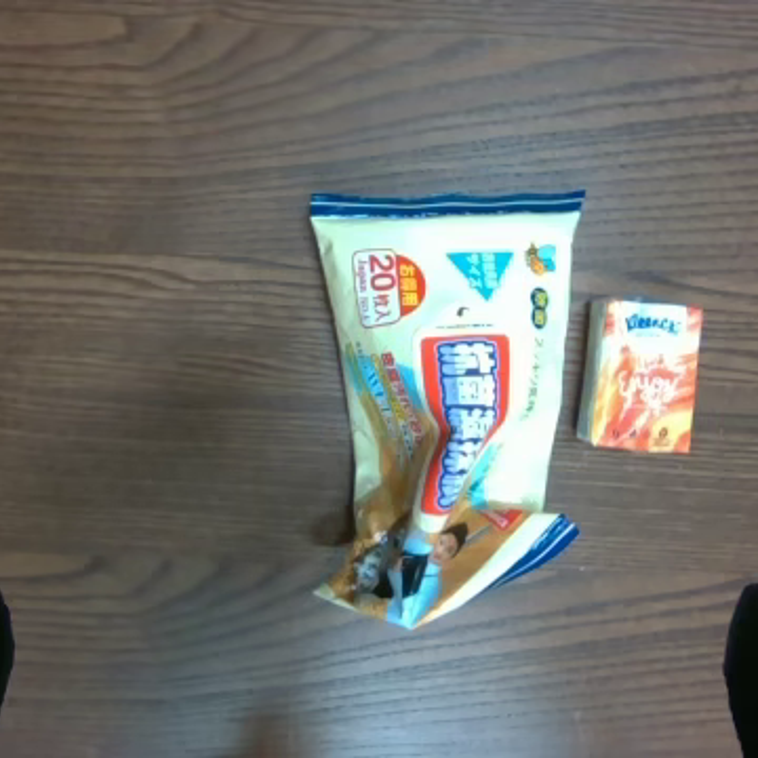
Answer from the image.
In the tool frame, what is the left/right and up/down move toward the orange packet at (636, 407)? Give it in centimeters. Right: 14.0cm, then down: 8.9cm.
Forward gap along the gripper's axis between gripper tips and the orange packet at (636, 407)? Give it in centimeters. 22.9cm.
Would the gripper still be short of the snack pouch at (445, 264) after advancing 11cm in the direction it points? Yes.
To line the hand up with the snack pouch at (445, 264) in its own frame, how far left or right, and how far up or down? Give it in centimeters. Right: 4.3cm, then down: 2.2cm.
